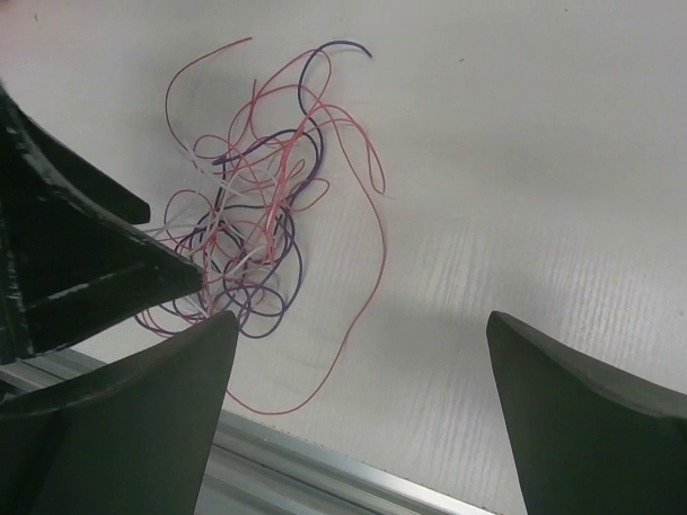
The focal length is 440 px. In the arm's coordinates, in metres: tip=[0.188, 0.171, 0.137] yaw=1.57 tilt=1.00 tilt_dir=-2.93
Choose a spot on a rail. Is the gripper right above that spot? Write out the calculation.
Rail: at (338, 477)
Spot straight below the gripper: (430, 314)
Error right in the picture ≈ -0.063 m
Error up in the picture ≈ -0.108 m
Picture right, in the arm's axes = (cos(yaw), sin(yaw)) = (cos(1.57), sin(1.57)) = (0.001, 1.000)
Picture up, in the arm's axes = (-sin(yaw), cos(yaw)) = (-1.000, 0.001)
Move = error right × picture right + error up × picture up = -0.063 × (0.001, 1.000) + (-0.108) × (-1.000, 0.001) = (0.108, -0.063) m
New position = tip + move = (0.188, 0.171) + (0.108, -0.063) = (0.296, 0.108) m
Distance to move = √(0.108² + (-0.063)²) = 0.125 m
Lined up (within 0.02 m)? 0.125 ≥ 0.02, so no
